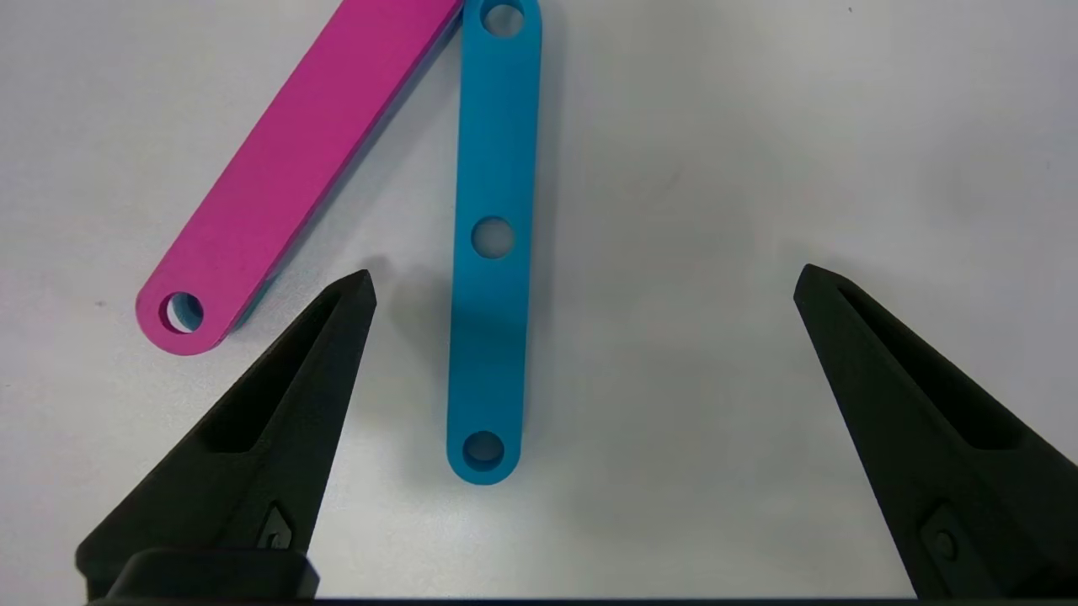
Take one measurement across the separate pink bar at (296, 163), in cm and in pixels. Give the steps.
Real size ≈ 2.0 cm
Edge pixels: (252, 131), (329, 187)
Size in the image = √((329 − 252)² + (187 − 131)²) = 95 px
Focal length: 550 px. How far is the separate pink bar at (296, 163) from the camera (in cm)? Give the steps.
Distance = focal length × real size / size in the image = 550 × 2.0 / 95 = 11.6 cm
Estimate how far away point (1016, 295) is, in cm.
14.8
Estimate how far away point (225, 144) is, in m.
0.133
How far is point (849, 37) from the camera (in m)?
0.141
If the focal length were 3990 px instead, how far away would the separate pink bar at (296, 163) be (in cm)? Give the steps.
Distance = focal length × real size / size in the image = 3990 × 2.0 / 95 = 84.0 cm
